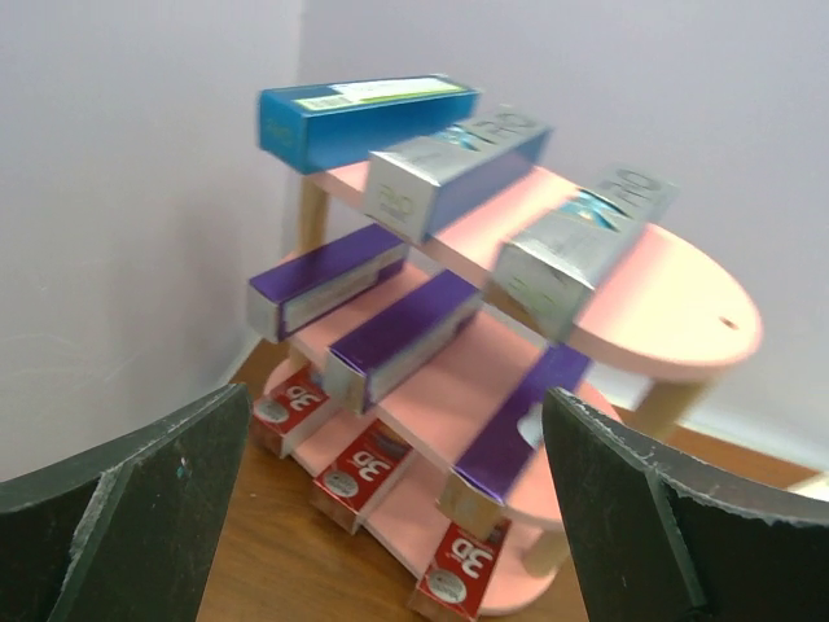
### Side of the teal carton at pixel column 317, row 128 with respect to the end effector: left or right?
left

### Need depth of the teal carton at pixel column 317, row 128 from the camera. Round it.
32 centimetres

